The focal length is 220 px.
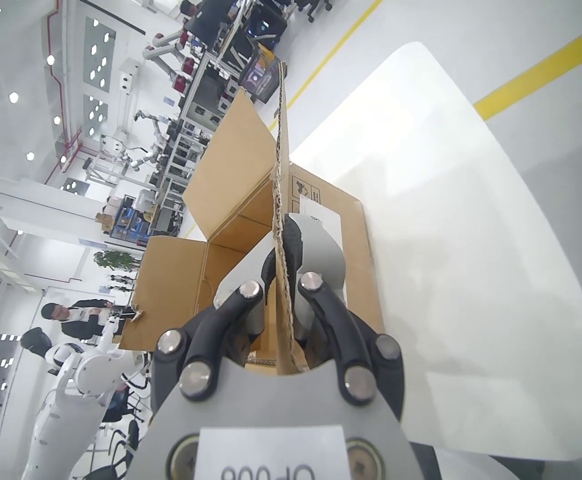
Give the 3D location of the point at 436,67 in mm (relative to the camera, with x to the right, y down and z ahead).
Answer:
(242, -261, 312)

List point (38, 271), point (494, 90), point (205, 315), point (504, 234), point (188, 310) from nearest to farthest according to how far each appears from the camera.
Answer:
point (205, 315) < point (504, 234) < point (188, 310) < point (494, 90) < point (38, 271)

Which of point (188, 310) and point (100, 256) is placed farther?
point (100, 256)

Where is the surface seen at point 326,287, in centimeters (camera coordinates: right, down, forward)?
(1.7, 2.1, 8.4)

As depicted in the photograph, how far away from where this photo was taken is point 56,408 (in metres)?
0.379

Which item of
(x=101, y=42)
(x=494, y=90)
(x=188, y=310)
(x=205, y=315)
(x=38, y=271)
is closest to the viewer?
(x=205, y=315)

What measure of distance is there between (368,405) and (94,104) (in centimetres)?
662.2

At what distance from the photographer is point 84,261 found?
473.4 cm

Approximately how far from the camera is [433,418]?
201 mm

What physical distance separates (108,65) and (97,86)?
56.8 cm

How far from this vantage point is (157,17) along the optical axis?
132.12 inches

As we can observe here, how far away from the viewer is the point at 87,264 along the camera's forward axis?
4771 mm

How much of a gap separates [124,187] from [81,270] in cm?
213.2

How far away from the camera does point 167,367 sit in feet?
0.205

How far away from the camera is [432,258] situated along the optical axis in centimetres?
25.1

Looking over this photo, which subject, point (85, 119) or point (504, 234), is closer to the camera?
point (504, 234)

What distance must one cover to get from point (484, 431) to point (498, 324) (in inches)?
3.70

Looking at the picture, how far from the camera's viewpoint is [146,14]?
334.8 cm

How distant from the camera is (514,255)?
19.0cm

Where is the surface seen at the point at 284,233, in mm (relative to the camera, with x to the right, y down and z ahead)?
(1, 0, 119)

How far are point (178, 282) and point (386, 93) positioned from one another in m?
0.513

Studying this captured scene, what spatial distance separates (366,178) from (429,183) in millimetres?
108

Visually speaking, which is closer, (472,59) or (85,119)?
(472,59)
